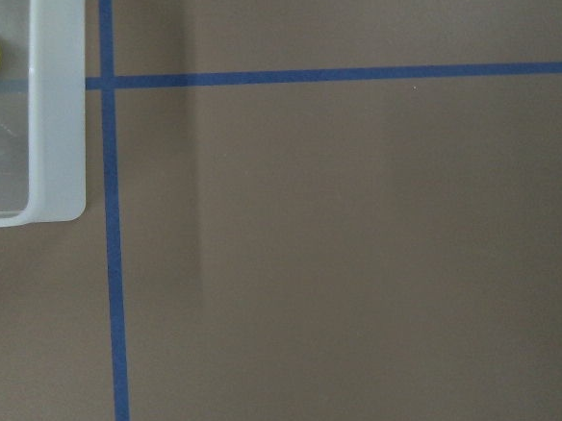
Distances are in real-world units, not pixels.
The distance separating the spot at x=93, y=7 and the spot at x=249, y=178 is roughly 18 cm.
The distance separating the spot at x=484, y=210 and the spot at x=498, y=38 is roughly 15 cm.
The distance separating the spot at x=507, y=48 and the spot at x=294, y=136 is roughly 20 cm.
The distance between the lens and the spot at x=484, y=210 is 36 cm.
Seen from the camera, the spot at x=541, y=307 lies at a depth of 36 cm.
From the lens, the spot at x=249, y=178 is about 35 cm away.
